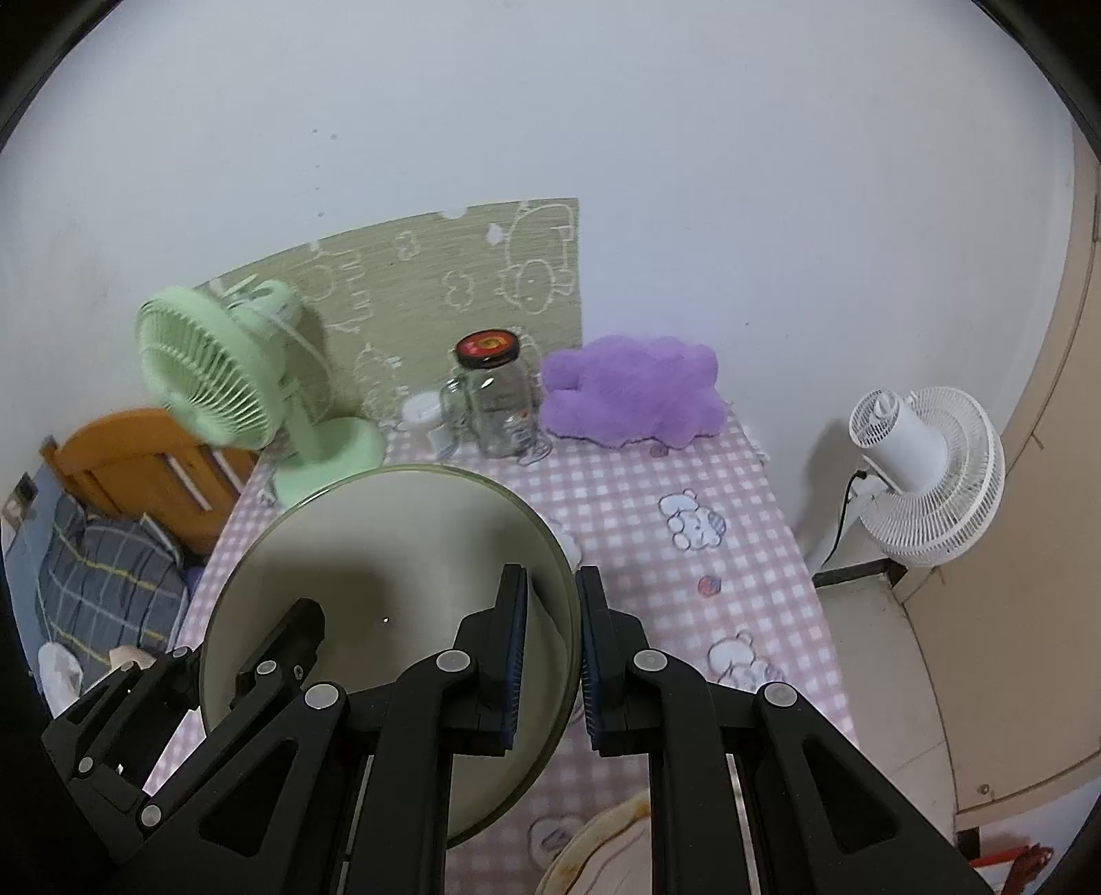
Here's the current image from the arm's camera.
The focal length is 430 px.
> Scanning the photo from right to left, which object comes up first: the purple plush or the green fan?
the purple plush
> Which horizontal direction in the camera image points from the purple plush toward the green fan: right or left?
left
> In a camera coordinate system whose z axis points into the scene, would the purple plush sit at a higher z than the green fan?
yes
